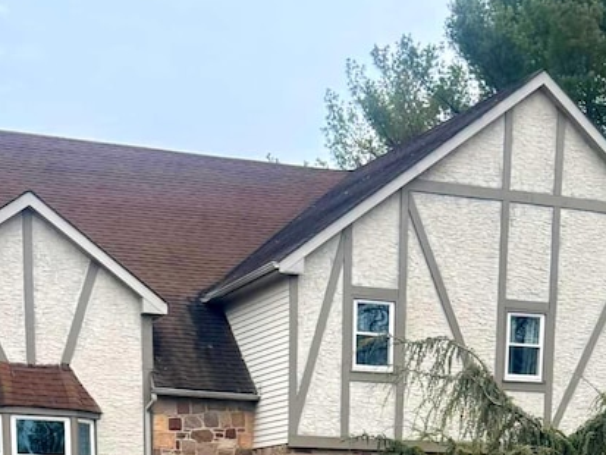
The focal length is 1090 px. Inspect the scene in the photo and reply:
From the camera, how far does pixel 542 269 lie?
18.1 m

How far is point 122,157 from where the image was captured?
22.6 m

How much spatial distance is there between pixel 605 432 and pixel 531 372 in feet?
17.8

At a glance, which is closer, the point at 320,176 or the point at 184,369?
the point at 184,369

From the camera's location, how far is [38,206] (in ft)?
54.4

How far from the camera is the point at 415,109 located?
28548mm

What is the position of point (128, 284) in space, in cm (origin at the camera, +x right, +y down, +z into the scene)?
(-274, 89, 1697)

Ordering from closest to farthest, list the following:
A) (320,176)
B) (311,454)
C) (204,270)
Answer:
(311,454), (204,270), (320,176)

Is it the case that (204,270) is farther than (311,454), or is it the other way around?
(204,270)

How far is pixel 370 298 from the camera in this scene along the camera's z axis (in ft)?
55.9

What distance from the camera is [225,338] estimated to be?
60.8 feet

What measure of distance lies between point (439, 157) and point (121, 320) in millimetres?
5671

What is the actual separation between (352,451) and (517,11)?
13.4 metres

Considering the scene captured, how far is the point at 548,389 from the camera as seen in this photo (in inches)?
710

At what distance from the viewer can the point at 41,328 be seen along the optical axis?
16551mm

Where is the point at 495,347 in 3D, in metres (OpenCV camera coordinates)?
(3.15, 1.97, 17.78)

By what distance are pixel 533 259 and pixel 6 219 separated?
27.8 ft

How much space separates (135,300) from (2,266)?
2.12 m

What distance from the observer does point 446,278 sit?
1751 centimetres

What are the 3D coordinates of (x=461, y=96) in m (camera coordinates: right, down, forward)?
(4.00, -3.28, 28.00)

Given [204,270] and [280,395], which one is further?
[204,270]

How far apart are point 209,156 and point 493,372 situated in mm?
8838

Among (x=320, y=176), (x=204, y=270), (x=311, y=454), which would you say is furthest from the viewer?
(x=320, y=176)
